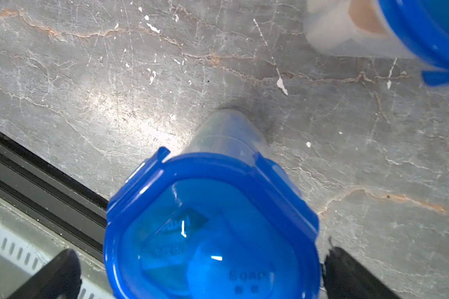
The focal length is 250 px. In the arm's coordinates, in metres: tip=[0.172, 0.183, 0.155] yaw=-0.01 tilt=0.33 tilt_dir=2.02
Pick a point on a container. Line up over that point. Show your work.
Container: at (239, 298)
Spot straight below the gripper: (228, 146)
Gap right in the image ≈ 0.013 m
Gap up in the image ≈ -0.010 m
Image right, in the arm's axes = (cos(yaw), sin(yaw)) = (cos(-0.01), sin(-0.01)) = (1.000, -0.010)
Image up, in the arm's axes = (-sin(yaw), cos(yaw)) = (0.010, 1.000)
Move = gap right × image right + gap up × image up = 0.013 × (1.000, -0.010) + (-0.010) × (0.010, 1.000) = (0.013, -0.010) m
Target = tip + move = (0.172, 0.183) + (0.013, -0.010) = (0.185, 0.173) m
Length of the move = √(0.013² + (-0.010)²) = 0.016 m
Already lined up (within 0.02 m)? 0.016 < 0.02, so yes
